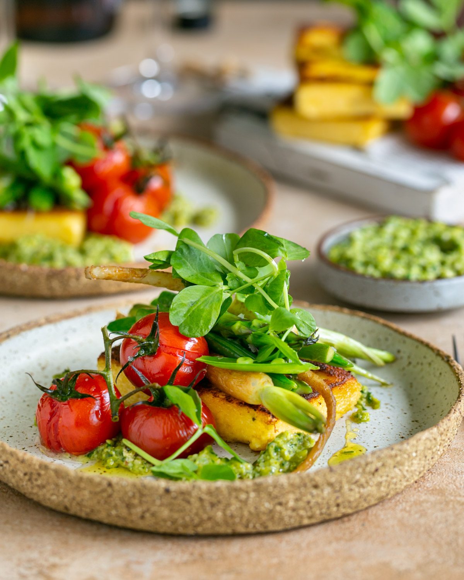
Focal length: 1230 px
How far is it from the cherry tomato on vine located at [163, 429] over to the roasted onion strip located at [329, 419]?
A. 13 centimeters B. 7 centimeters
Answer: B. 7 centimeters
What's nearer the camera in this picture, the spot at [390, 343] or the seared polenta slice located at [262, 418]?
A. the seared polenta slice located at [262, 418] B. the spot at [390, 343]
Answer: A. the seared polenta slice located at [262, 418]
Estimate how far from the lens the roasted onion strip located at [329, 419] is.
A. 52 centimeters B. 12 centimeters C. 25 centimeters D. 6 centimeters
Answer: A. 52 centimeters
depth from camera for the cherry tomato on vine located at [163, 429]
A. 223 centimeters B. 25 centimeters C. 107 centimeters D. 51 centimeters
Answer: D. 51 centimeters
